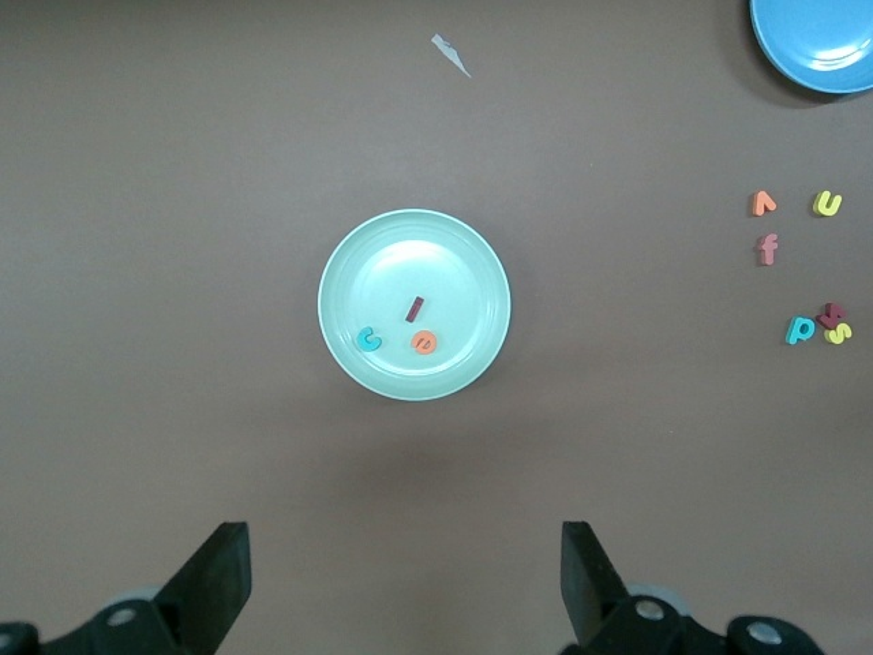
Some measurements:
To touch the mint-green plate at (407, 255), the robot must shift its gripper 26 mm to the left, 109 mm up and 403 mm forward.
